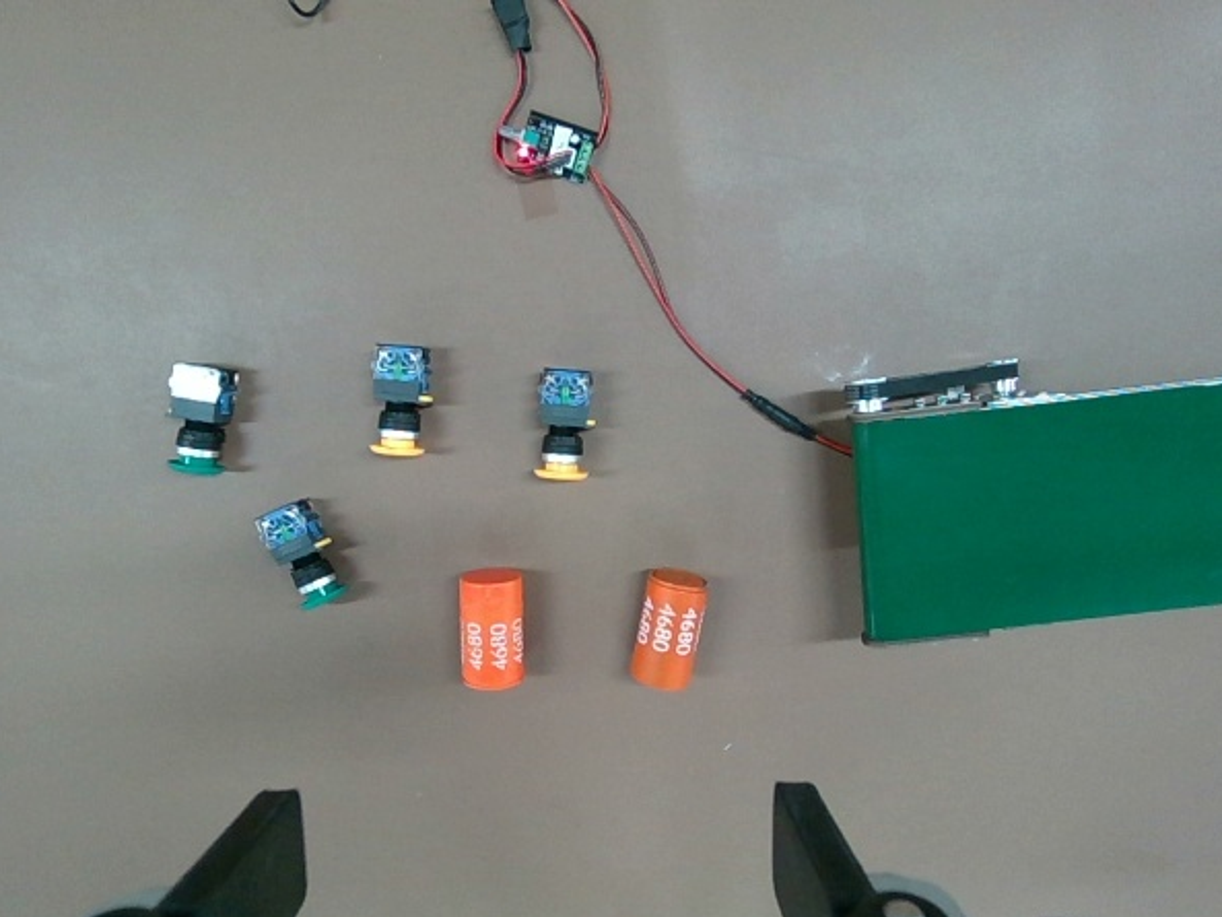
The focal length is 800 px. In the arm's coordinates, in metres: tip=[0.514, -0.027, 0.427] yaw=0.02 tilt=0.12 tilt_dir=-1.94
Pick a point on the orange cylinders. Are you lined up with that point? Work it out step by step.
Orange cylinders: at (491, 629)
Spot straight below the gripper: (605, 472)
Error right in the picture ≈ -0.082 m
Error up in the picture ≈ -0.104 m
Picture right, in the arm's axes = (cos(yaw), sin(yaw)) = (cos(0.02), sin(0.02)) = (1.000, 0.020)
Picture up, in the arm's axes = (-sin(yaw), cos(yaw)) = (-0.020, 1.000)
Move = error right * picture right + error up * picture up = -0.082 * (1.000, 0.020) + (-0.104) * (-0.020, 1.000) = (-0.080, -0.106) m
New position = tip + move = (0.514, -0.027) + (-0.080, -0.106) = (0.434, -0.133) m
Distance to move = sqrt((-0.080)^2 + (-0.106)^2) = 0.133 m
Lined up (within 0.02 m)? 0.133 >= 0.02, so no
